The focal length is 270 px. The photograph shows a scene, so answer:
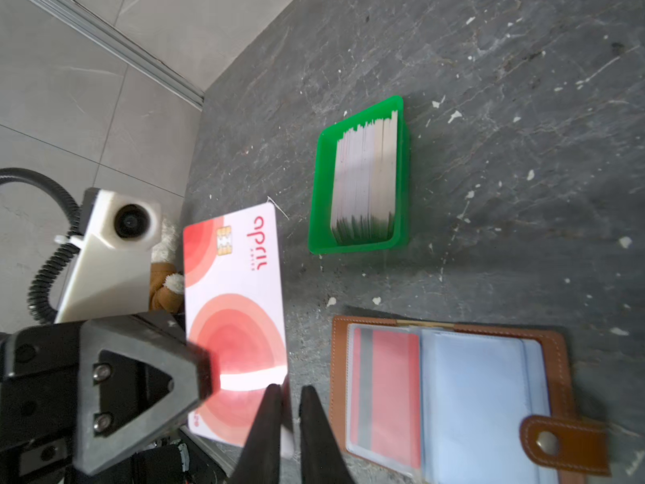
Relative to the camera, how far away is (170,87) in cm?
71.8

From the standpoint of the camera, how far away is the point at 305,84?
0.416 meters

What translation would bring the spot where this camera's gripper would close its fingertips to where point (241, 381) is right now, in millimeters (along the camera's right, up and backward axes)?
(-20, -1, -10)

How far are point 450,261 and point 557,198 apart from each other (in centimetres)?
7.5

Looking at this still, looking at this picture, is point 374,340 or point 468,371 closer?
point 468,371

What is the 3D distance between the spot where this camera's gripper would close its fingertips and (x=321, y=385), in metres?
0.200

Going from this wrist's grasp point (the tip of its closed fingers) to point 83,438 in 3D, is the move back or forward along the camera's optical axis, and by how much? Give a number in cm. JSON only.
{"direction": "forward", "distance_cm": 2.4}

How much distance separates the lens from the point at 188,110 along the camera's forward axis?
2.474ft

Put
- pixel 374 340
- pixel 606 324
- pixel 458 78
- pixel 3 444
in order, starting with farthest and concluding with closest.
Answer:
1. pixel 458 78
2. pixel 374 340
3. pixel 606 324
4. pixel 3 444

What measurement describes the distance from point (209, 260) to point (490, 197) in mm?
211

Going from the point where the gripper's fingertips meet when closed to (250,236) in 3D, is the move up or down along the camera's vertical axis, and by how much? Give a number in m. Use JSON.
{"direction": "up", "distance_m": 0.053}

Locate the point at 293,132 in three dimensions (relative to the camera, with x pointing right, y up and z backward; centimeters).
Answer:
(-4.7, 15.5, -40.7)

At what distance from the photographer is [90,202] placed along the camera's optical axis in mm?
146

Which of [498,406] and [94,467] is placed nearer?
[94,467]

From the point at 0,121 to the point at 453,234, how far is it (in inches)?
31.08

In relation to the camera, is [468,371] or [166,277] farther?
[166,277]

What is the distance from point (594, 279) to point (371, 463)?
0.189 metres

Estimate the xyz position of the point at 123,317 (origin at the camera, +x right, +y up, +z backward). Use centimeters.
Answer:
(-11.1, -4.0, -13.9)

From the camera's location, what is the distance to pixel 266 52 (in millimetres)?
531

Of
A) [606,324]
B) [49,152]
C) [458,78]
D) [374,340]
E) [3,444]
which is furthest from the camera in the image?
[49,152]

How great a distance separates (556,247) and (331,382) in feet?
0.630

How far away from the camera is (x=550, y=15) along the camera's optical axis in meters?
0.228

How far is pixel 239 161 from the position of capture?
0.496m

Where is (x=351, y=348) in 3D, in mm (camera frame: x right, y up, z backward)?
(24, -88, -244)

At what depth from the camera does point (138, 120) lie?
2.134ft

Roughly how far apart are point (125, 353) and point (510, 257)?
0.243m

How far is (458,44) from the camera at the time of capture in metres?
0.270
